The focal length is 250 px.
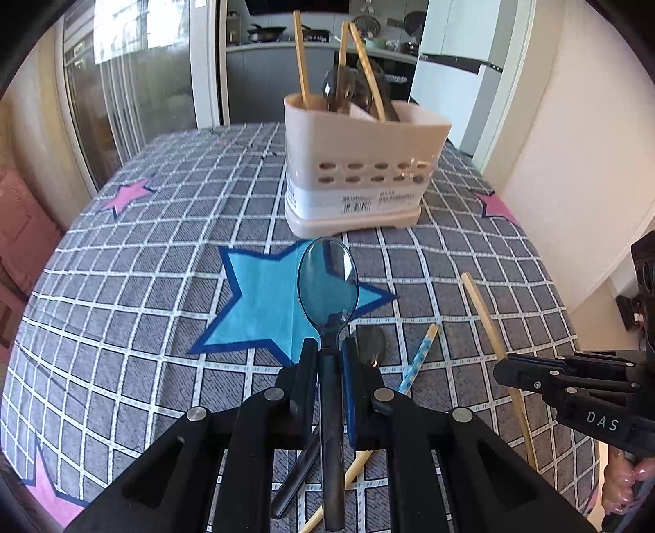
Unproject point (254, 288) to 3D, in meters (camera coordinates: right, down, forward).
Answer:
(-0.067, 0.007, 0.215)

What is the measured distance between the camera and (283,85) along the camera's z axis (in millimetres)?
1466

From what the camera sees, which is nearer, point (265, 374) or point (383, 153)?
point (265, 374)

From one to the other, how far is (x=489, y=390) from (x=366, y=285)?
148mm

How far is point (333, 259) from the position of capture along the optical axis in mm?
141

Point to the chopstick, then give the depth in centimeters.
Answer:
(483, 312), 16.2 centimeters

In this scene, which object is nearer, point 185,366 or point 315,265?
point 315,265

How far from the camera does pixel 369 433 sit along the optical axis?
66 mm

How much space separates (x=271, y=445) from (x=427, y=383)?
149mm

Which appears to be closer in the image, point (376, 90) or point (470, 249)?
point (376, 90)

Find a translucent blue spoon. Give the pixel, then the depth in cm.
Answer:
(328,283), 13.7 cm

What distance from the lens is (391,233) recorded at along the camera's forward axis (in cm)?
27.4

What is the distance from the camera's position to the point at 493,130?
383mm

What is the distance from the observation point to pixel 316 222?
0.25 meters

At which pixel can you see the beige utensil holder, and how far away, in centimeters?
(364,172), 21.0 centimeters

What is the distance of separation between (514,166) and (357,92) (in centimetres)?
44.5

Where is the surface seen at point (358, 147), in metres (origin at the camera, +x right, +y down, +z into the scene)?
(0.023, -0.109, 0.186)

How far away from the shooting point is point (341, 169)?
203 mm

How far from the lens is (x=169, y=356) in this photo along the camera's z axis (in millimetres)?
166

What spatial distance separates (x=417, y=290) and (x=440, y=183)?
239 millimetres
